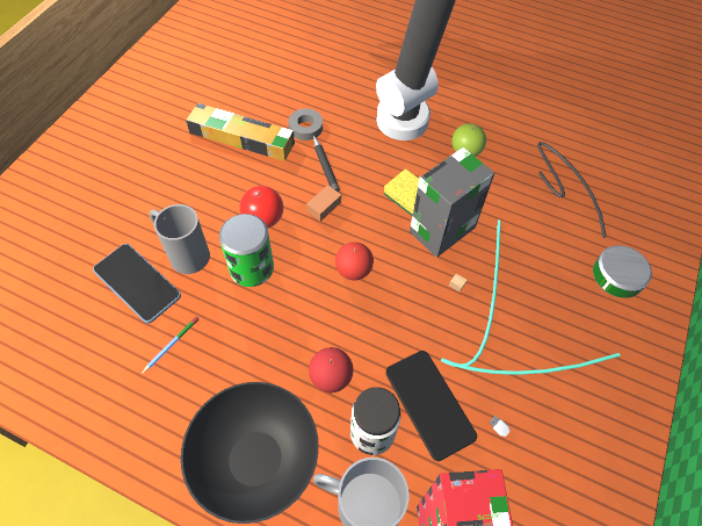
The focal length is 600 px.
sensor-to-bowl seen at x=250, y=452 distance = 84.3 cm.
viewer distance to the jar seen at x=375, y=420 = 75.8 cm.
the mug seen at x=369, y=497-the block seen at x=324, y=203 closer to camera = The mug.
